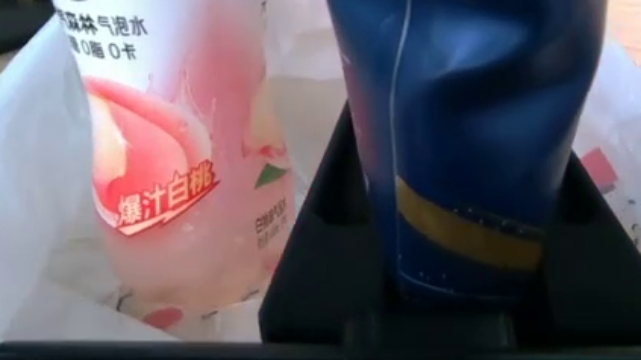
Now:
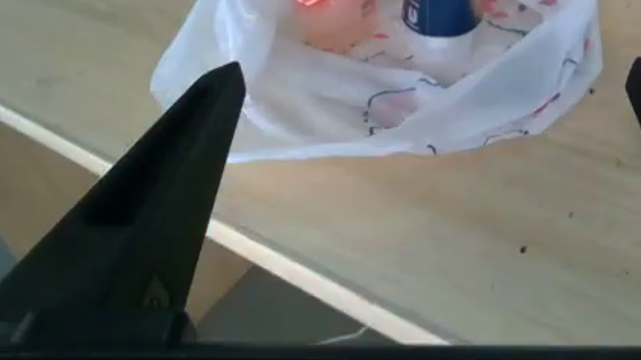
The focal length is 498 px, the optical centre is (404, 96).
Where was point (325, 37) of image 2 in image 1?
[173, 292]
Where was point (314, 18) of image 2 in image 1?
[144, 259]
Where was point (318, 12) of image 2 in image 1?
[155, 247]
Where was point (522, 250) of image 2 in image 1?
out of view
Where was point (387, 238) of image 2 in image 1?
out of view
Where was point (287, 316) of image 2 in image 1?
out of view
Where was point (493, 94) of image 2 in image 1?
out of view
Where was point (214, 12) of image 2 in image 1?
out of view
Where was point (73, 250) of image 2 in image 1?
on the gripper
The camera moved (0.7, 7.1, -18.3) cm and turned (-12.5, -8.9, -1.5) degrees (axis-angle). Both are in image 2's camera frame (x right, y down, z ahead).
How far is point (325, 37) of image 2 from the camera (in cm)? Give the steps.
Same point in image 1: (173, 292)
Lens distortion: small
Without the rotation = (173, 292) rotated by (12.5, 8.9, 1.5) degrees = (268, 163)
Shift in y = 163 - 37 = 126 px
Pixels from centre = 163 - 96 = 67 px
Depth = (focal length × move down - pixels from centre × move ahead) / shift = (498 × 7.1 - 67 × (-18.3)) / 126 = (3535.8 - (-1226.1)) / 126 = 4761.9 / 126 = 37.8 cm
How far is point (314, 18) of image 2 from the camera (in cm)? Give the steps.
Same point in image 1: (144, 259)
Lens distortion: small
Without the rotation = (144, 259) rotated by (12.5, 8.9, 1.5) degrees = (242, 133)
Shift in y = 133 - 18 = 115 px
Pixels from centre = 133 - 96 = 37 px
Depth = (focal length × move down - pixels from centre × move ahead) / shift = (498 × 7.1 - 37 × (-18.3)) / 115 = (3535.8 - (-677.1)) / 115 = 4212.9 / 115 = 36.6 cm
